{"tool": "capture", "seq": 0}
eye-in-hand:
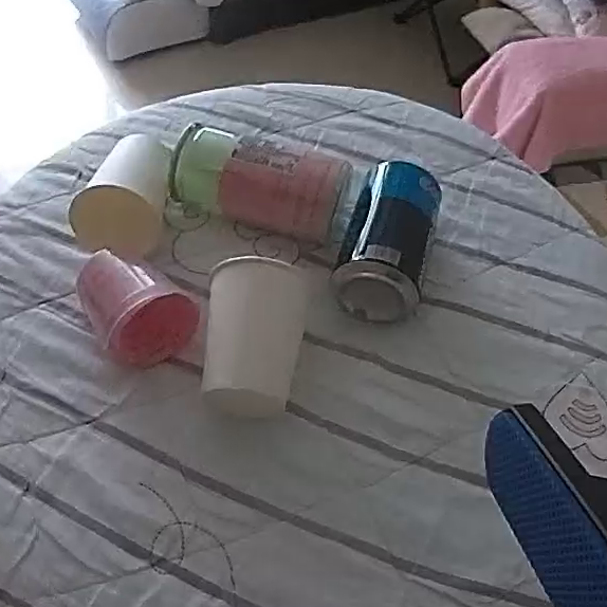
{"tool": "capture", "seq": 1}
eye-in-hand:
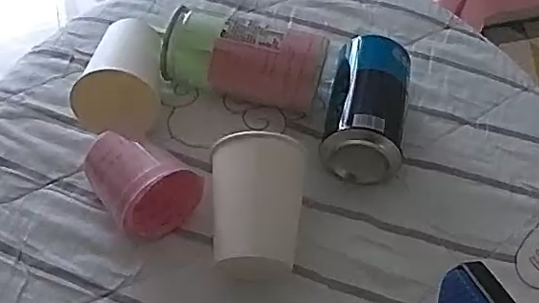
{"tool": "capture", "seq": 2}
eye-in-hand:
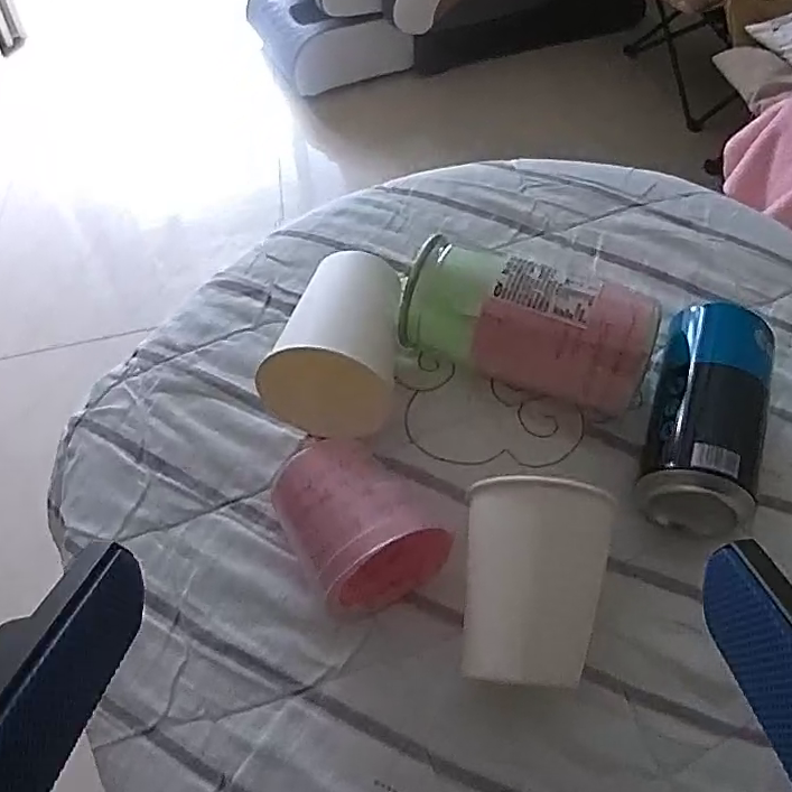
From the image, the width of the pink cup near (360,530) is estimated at 0.060 m.
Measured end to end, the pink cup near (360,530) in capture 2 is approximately 0.088 m.
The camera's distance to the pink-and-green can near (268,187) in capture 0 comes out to 0.476 m.
